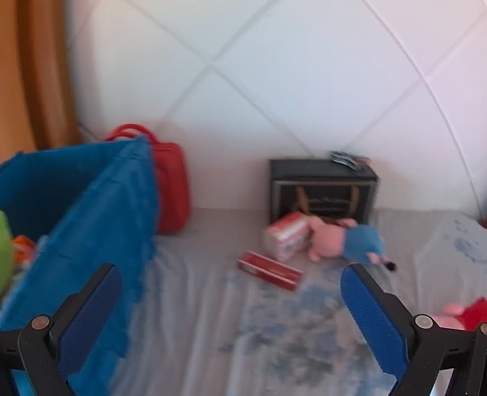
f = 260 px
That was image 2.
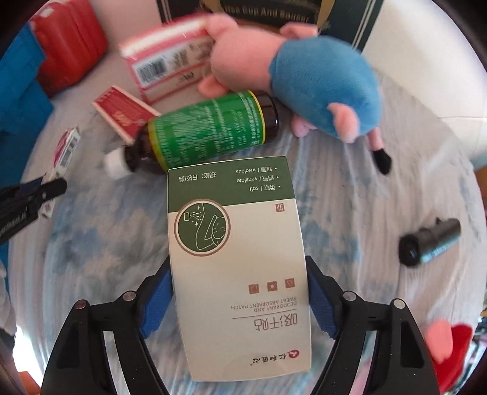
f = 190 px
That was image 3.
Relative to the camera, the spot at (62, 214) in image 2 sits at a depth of 598 mm.
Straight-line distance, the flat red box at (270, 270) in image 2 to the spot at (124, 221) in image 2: 334 mm.
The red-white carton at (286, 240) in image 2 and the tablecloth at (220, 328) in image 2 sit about 243 mm from each other.
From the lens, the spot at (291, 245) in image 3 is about 107 mm away.
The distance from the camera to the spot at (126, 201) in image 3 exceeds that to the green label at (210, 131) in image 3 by 22 mm.
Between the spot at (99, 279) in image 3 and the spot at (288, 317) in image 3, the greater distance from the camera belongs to the spot at (99, 279) in image 3.
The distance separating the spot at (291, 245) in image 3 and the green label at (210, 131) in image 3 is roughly 101 mm.
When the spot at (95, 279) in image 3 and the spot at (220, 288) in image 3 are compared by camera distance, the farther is the spot at (95, 279) in image 3.
